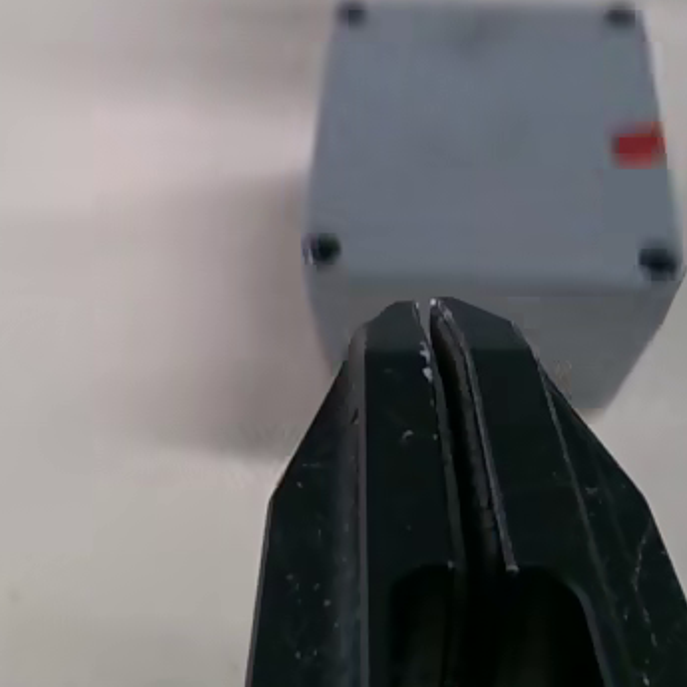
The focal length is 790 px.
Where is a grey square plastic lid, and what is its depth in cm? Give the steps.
Pixel: (474, 120)
Edge pixels: (317, 140), (616, 147)
Size in pixels = sqrt((616 - 317)^2 + (147 - 140)^2) = 299 px
True size ≈ 6.0 cm
Distance = focal length * true size / size in pixels = 790 * 6.0 / 299 = 15.9 cm
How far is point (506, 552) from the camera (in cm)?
5.8
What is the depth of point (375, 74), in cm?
17.1
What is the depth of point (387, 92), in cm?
16.9
